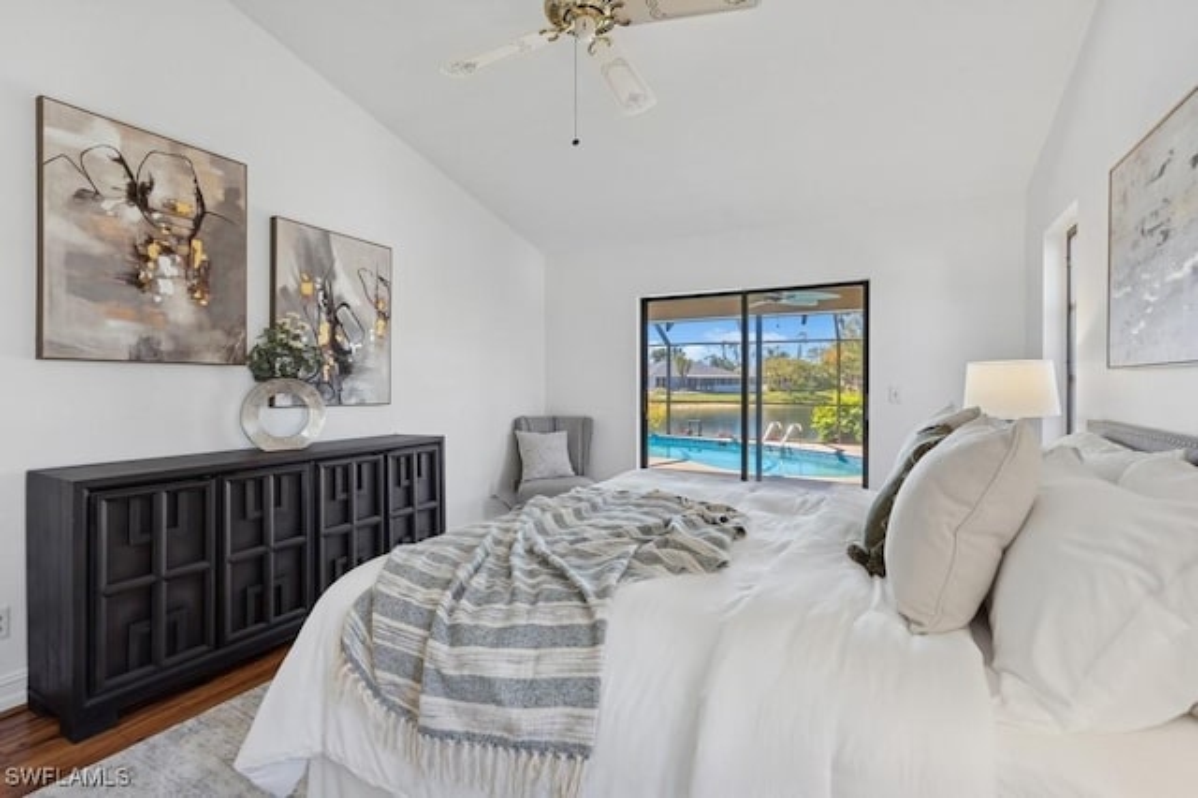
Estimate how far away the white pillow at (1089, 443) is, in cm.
203.5
